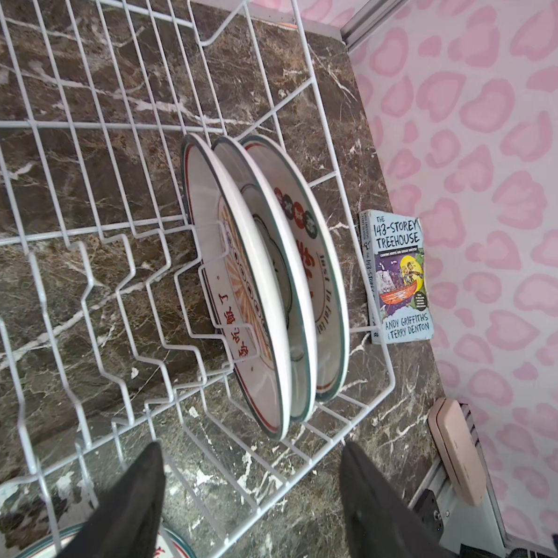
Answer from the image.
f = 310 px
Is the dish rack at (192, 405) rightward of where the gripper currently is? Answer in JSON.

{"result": false}

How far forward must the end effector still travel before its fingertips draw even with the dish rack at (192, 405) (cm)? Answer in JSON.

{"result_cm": 15.8}

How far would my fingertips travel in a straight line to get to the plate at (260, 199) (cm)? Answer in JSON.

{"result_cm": 11.1}

